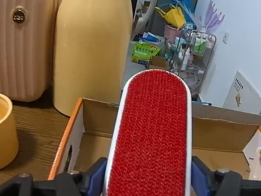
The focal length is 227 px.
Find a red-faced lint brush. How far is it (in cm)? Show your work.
Pixel: (150, 146)
Opposite edges: (110, 145), (191, 148)
Span in pixels = sqrt((191 - 110)^2 + (148 - 145)^2) = 81 px
True span ≈ 5.1 cm
Distance = focal length * true span / span in pixels = 227 * 5.1 / 81 = 14.3 cm
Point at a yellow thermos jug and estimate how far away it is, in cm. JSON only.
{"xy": [94, 31], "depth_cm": 33.9}
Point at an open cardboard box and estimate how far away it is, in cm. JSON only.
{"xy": [223, 146], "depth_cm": 41.1}
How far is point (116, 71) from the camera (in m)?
0.41
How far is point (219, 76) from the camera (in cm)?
177.2
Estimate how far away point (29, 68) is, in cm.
35.6
